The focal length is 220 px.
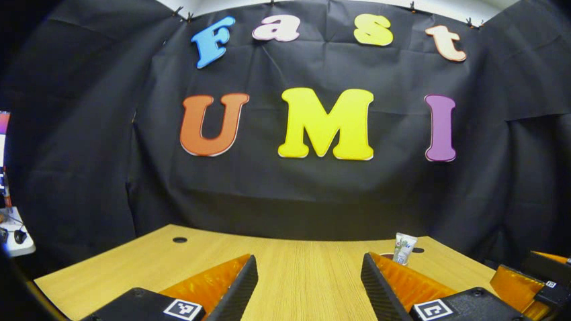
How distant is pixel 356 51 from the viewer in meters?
0.479

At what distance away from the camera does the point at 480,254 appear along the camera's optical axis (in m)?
0.374

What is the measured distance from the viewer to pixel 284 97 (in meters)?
0.503

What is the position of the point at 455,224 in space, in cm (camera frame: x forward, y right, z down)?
(42.1, 45.3, 19.3)

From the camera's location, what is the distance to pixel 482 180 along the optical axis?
0.382 metres

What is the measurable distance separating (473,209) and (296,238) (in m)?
0.494

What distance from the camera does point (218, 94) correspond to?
0.528m

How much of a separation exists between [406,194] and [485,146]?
0.270 metres

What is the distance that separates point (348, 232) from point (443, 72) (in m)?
0.548

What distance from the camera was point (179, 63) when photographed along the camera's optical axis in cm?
52.2

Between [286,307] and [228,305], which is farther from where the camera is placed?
[286,307]

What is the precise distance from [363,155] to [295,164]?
16.0 centimetres

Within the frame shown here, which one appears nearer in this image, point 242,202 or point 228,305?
point 228,305

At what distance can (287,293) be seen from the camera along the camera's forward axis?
28.7 centimetres

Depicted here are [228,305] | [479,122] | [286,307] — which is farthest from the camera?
[479,122]

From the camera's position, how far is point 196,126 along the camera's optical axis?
1.737 feet

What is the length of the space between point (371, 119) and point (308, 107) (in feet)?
0.501

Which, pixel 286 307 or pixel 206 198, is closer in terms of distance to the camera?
pixel 286 307

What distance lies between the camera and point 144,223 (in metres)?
0.532

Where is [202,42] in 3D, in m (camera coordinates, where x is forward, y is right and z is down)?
(0.519, -0.260, -0.400)

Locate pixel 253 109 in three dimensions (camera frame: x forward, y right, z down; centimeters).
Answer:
(51.7, -8.1, -14.5)

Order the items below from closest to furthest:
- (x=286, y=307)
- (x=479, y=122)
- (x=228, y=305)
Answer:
(x=228, y=305)
(x=286, y=307)
(x=479, y=122)

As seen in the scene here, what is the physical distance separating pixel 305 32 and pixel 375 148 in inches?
15.84
